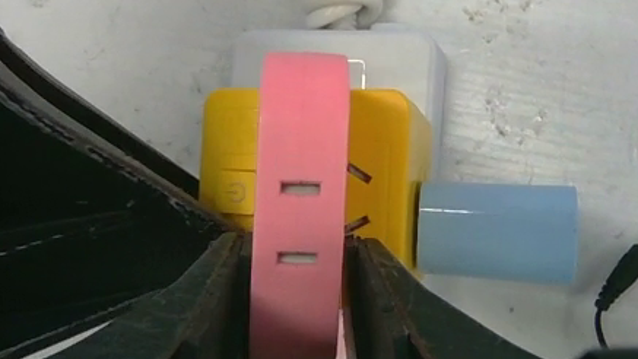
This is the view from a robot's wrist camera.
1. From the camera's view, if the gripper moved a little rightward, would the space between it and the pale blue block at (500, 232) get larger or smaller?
smaller
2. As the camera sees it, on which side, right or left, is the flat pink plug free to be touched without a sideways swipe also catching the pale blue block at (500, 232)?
left
